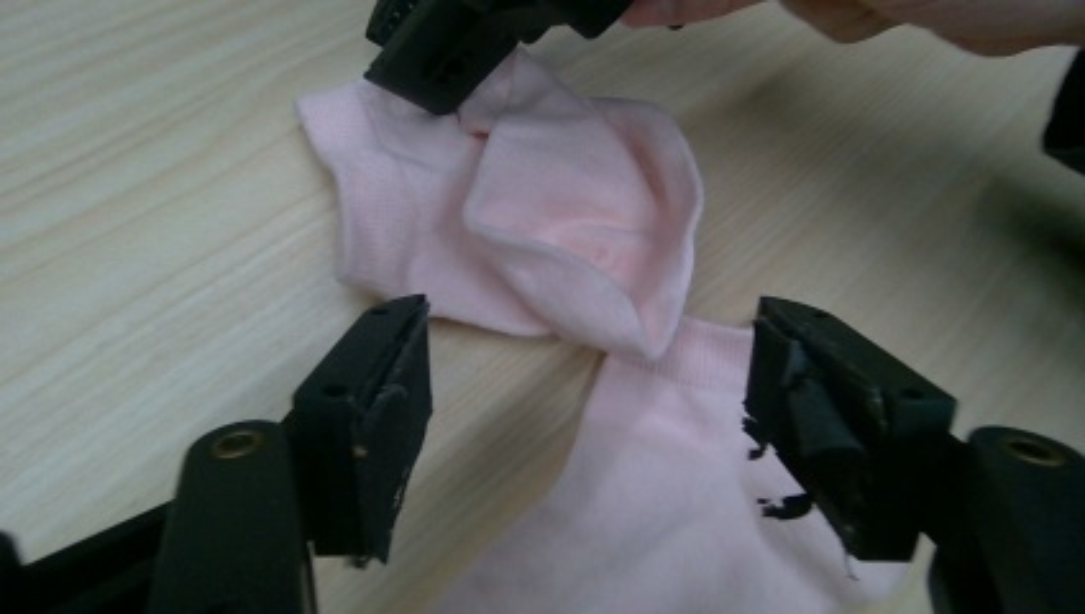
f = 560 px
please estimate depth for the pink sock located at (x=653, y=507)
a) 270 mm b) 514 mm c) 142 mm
c) 142 mm
